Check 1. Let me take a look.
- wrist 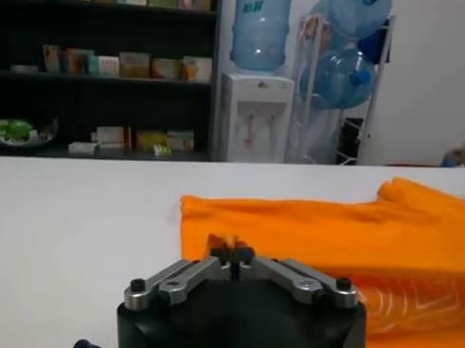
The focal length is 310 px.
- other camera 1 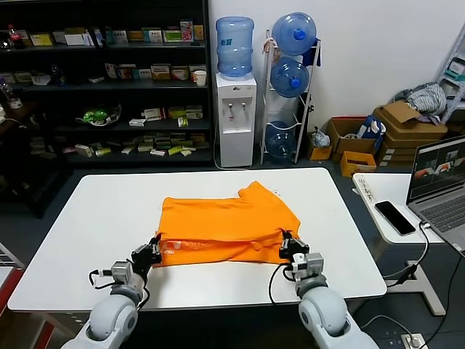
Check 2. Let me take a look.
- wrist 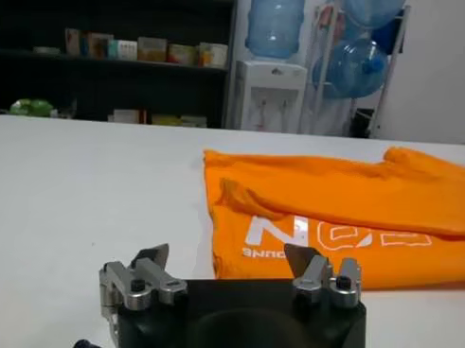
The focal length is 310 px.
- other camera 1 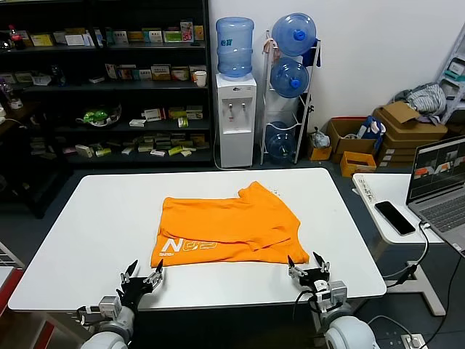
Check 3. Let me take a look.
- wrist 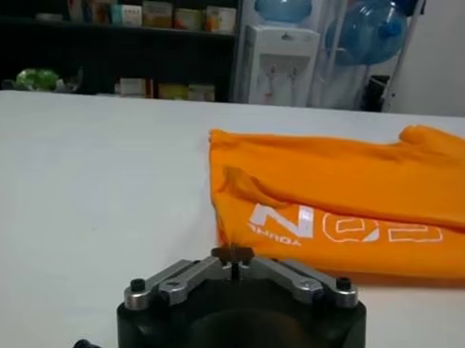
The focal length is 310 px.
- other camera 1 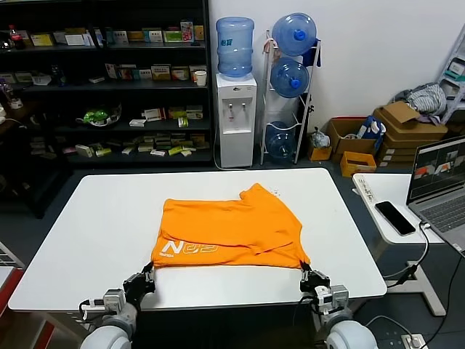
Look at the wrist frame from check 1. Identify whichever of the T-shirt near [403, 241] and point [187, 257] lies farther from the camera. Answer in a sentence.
Depth comparison of the T-shirt near [403, 241] and point [187, 257]: the farther is the T-shirt near [403, 241].
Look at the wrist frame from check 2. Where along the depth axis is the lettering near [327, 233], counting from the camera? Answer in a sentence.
The range from the camera to the lettering near [327, 233] is 324 millimetres.
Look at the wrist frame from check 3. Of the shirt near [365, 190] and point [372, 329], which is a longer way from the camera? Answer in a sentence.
Of the shirt near [365, 190] and point [372, 329], the camera is farther from the shirt near [365, 190].
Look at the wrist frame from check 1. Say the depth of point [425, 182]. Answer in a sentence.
The distance from the camera to point [425, 182] is 612 millimetres.
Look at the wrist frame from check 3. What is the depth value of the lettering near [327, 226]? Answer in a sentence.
The lettering near [327, 226] sits 307 millimetres from the camera.
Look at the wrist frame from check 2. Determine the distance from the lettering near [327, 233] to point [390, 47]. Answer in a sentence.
The vector from the lettering near [327, 233] to point [390, 47] has a length of 1550 millimetres.
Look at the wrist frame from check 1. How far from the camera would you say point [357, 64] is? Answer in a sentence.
The depth of point [357, 64] is 1516 millimetres.
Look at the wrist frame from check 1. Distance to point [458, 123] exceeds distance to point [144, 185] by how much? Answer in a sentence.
The depth of point [458, 123] minus the depth of point [144, 185] comes out to 1618 millimetres.
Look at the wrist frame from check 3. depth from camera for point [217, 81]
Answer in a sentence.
From the lens, point [217, 81] is about 1809 millimetres away.
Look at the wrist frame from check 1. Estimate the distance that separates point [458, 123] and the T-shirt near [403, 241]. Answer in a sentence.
The T-shirt near [403, 241] lies at a distance from point [458, 123] of about 2175 millimetres.
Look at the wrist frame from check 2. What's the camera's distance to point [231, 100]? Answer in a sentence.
The photo places point [231, 100] at a depth of 1727 millimetres.
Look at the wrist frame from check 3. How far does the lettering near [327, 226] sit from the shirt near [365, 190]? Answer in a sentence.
From the shirt near [365, 190] to the lettering near [327, 226] it is 105 millimetres.
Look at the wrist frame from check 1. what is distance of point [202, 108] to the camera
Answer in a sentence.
The distance from the camera to point [202, 108] is 1770 millimetres.
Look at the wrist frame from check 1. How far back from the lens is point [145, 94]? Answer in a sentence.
The estimated depth of point [145, 94] from the camera is 1692 millimetres.
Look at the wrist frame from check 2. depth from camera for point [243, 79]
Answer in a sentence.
As far as I can tell, point [243, 79] is 1523 millimetres from the camera.
